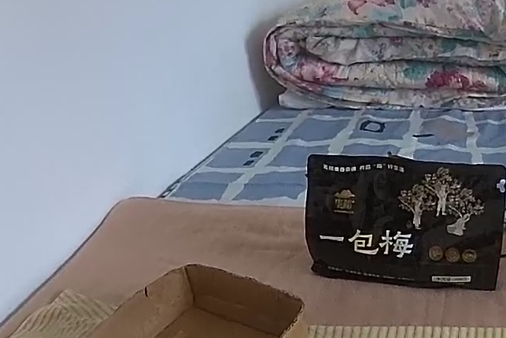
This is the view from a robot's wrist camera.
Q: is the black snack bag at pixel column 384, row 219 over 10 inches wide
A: No
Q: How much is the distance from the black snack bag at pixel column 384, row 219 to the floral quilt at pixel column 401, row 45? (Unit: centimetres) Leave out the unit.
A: 79.0
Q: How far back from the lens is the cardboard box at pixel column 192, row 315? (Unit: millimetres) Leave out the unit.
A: 550
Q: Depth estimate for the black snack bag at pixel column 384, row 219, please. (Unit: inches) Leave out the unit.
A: 21.9
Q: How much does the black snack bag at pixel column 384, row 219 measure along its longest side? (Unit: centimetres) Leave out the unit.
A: 23.2
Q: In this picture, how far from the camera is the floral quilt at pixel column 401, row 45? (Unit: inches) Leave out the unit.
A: 45.7
